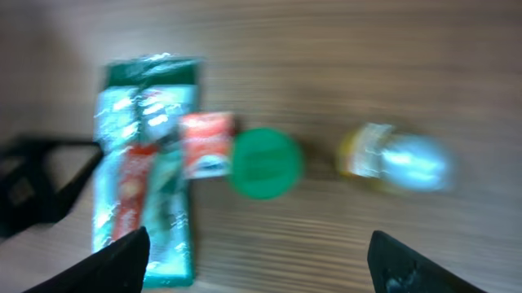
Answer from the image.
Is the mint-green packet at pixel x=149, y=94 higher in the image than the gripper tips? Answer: yes
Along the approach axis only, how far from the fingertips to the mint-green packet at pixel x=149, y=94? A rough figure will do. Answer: about 10 in
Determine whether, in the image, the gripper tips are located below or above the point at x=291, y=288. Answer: above
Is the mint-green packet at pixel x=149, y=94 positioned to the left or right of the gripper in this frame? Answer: left
